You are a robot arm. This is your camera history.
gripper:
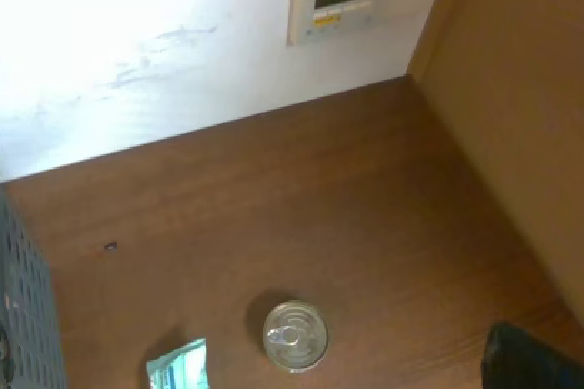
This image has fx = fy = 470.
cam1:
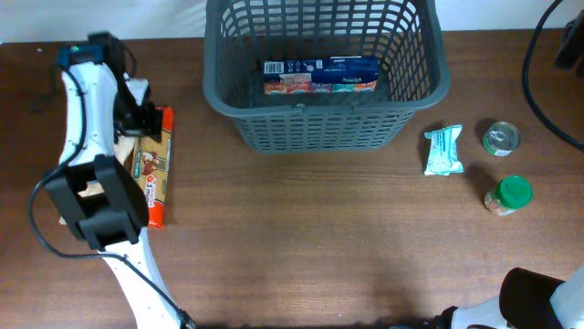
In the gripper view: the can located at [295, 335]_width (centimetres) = 7.4
